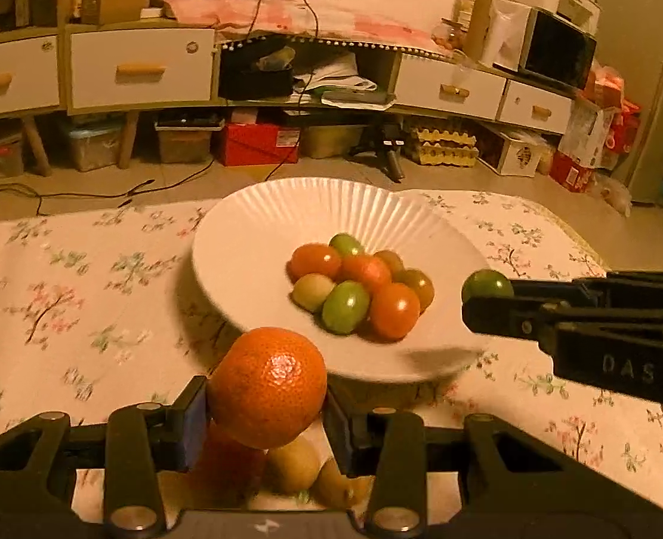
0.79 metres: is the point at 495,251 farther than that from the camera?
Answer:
nope
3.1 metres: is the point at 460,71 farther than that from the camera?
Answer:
nope
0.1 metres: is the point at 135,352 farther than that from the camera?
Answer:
yep
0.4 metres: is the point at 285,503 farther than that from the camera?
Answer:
nope
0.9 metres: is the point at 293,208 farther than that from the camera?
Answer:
nope
